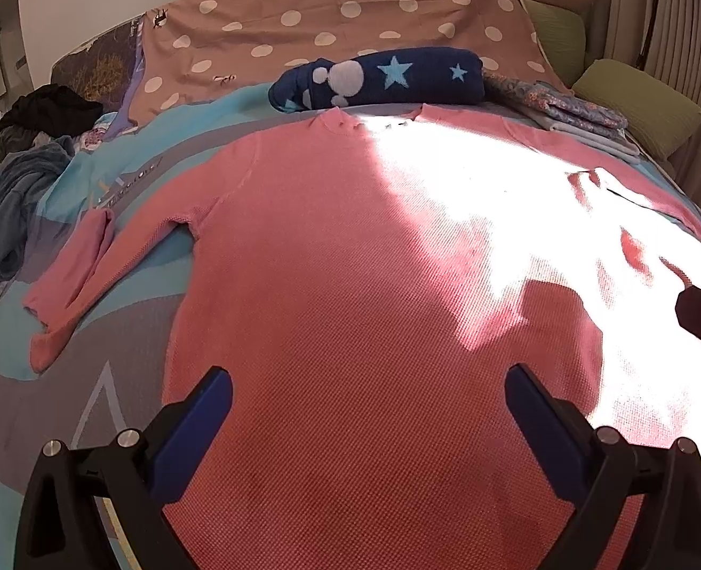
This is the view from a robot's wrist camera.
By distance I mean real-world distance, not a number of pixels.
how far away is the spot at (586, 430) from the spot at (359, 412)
100 mm
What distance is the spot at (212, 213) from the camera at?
255 mm
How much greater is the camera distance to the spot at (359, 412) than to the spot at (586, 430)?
79 mm
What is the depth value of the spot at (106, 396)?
162 mm
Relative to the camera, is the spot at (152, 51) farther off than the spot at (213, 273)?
yes
